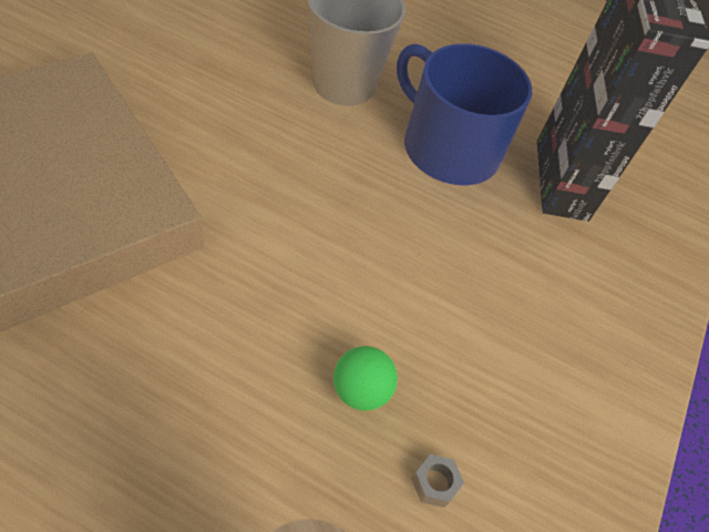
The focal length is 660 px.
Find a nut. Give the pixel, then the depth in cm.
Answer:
(447, 471), 40.3 cm

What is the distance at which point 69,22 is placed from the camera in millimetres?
602

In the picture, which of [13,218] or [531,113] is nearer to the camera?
[13,218]

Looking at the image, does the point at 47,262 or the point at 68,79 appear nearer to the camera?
the point at 47,262

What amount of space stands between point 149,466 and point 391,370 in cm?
15.4

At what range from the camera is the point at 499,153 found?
0.54 m

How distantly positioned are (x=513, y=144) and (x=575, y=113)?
8.8cm

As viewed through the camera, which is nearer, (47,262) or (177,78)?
(47,262)

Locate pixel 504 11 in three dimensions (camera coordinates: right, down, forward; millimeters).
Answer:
(162, -274, 711)

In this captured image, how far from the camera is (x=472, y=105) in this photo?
58.8 centimetres

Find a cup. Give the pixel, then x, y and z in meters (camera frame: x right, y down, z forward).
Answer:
[351,51], at (-0.002, -0.173, 0.532)

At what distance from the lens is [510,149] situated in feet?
1.93

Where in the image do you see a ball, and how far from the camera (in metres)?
(365, 378), 0.398 metres

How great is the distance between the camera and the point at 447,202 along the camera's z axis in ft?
1.77

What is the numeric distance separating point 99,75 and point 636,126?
40.5 centimetres

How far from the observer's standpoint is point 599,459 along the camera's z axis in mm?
431

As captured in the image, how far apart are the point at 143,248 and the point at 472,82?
0.31 m

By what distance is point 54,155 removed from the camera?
0.47 m

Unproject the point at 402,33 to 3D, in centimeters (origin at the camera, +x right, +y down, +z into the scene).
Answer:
(4.8, -23.3, 66.3)

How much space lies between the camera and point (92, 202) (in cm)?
44.7

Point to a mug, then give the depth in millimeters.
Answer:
[455,131], 508 millimeters
